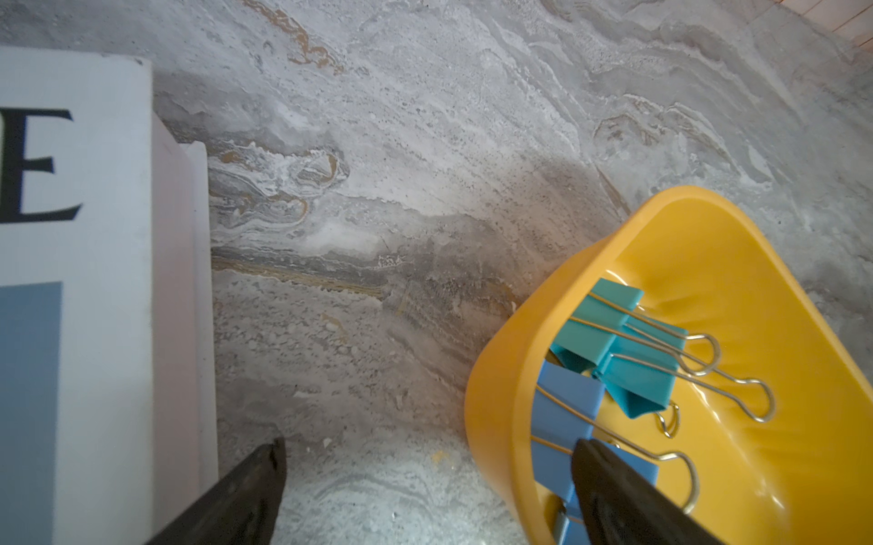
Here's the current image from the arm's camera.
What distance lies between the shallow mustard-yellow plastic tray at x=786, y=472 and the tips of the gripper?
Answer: 22 centimetres.
